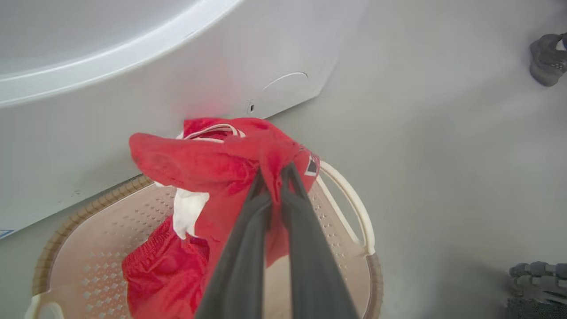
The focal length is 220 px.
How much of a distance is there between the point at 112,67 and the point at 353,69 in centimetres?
49.0

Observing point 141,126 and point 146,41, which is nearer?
point 146,41

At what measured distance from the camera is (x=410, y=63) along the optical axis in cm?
56.1

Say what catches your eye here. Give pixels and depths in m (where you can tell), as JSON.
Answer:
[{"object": "red shorts-like garment", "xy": [164, 270], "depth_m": 0.268}, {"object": "red jersey", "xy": [230, 155]}, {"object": "basket", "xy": [335, 223], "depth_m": 0.281}]

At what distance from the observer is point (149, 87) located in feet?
0.69

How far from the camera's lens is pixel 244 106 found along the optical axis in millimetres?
336

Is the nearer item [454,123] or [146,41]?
[146,41]

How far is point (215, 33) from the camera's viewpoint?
0.638 feet

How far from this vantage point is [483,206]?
1.469 ft

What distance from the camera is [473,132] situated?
0.51m

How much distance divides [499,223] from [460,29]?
0.57m

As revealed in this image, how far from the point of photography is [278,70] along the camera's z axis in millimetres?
298

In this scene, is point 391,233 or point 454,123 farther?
point 454,123

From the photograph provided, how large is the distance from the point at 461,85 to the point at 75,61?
2.463ft

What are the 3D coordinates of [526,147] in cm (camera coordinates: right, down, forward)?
(61.8, -1.5, 52.2)

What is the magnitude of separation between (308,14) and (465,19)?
752 millimetres

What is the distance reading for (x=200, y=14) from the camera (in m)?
0.18

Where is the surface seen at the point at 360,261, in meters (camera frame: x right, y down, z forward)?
(0.090, 0.123, 0.248)
